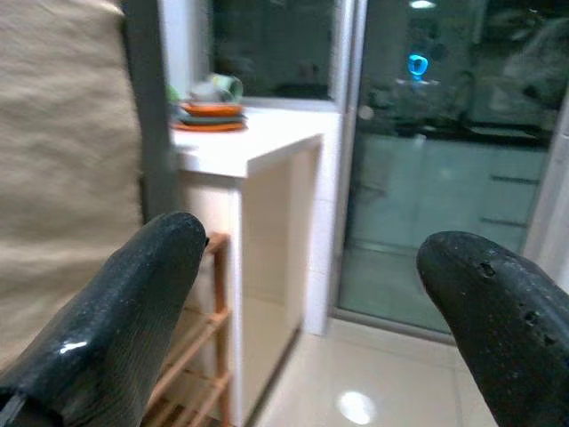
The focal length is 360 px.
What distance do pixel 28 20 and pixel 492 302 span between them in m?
0.426

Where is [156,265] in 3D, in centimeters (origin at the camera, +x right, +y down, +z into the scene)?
(-2.5, 1.1, 7.3)

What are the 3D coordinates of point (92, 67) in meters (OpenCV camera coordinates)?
(-0.207, -0.160, 0.395)

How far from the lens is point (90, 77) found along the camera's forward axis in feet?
1.293

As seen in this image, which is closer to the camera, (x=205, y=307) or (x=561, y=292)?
(x=561, y=292)

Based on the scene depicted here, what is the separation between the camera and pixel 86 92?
0.391 m

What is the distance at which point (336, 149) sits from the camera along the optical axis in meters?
1.037

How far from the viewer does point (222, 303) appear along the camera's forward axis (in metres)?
0.765

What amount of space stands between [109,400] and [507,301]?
7.3 cm

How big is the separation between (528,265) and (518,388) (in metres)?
0.023

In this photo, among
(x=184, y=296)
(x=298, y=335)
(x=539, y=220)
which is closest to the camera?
(x=184, y=296)

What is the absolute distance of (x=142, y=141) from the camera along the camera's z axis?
1.561ft

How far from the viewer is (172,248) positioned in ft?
0.270

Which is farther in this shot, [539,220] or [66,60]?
[539,220]

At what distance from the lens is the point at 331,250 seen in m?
1.123

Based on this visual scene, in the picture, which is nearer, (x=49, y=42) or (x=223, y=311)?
(x=49, y=42)

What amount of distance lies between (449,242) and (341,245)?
3.740 feet

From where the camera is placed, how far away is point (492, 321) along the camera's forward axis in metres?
0.071

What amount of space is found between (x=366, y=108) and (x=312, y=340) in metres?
0.769

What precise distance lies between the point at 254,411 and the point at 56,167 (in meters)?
0.854

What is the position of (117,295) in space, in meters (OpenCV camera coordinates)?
(-0.028, 0.014, 0.062)

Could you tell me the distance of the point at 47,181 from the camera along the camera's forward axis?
1.202ft

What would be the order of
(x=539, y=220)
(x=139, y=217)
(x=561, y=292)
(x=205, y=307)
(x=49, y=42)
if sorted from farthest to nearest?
(x=539, y=220) > (x=205, y=307) > (x=139, y=217) > (x=49, y=42) > (x=561, y=292)
